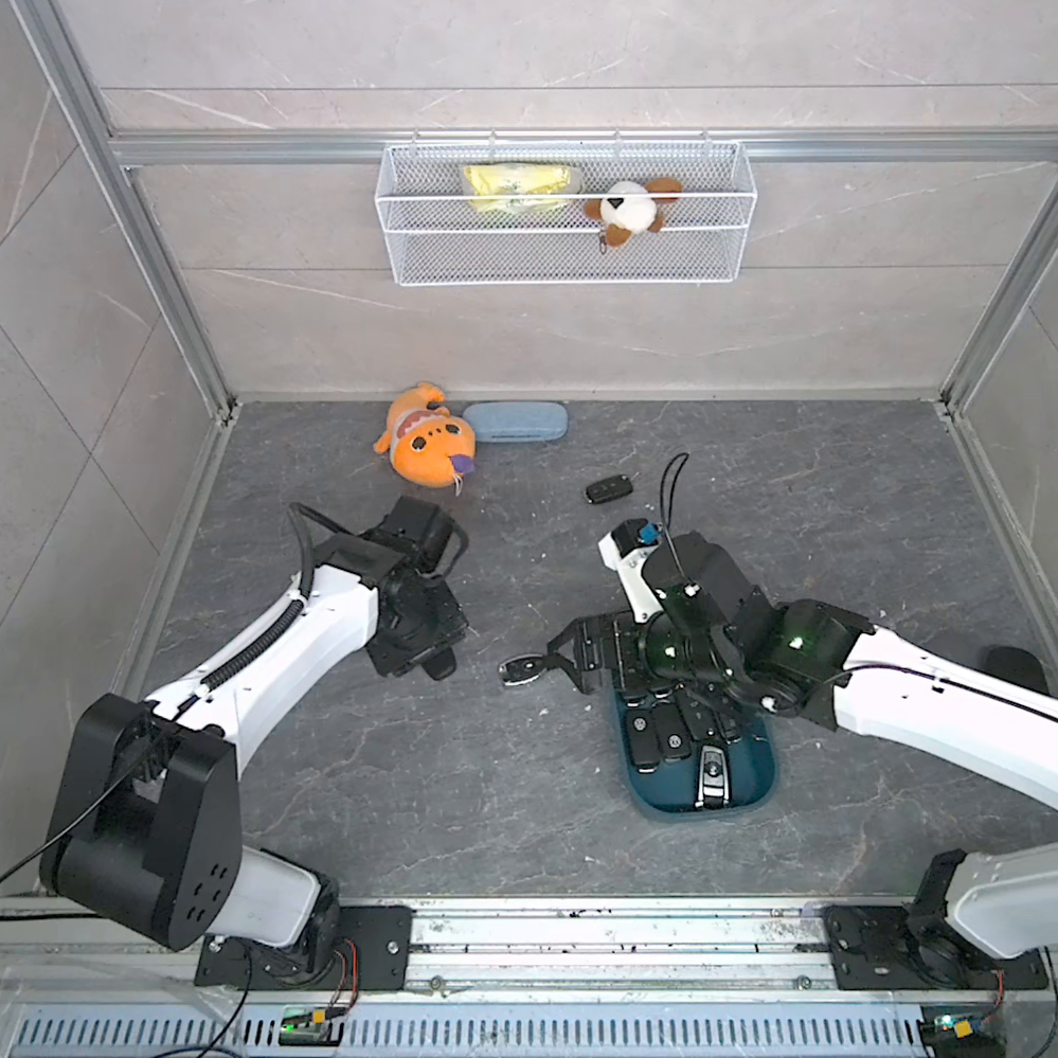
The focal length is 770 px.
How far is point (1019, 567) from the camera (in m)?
1.089
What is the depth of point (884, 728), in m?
0.526
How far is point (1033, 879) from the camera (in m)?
0.558
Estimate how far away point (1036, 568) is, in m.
1.093
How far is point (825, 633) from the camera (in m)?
0.560
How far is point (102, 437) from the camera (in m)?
0.958
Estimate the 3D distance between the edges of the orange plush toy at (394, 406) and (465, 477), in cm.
15.2
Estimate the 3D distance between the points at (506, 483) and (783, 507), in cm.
39.8
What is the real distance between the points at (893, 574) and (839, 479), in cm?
16.7
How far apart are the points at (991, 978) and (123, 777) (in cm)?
78.3
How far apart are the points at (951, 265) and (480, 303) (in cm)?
67.1
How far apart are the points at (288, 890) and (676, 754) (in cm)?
42.8
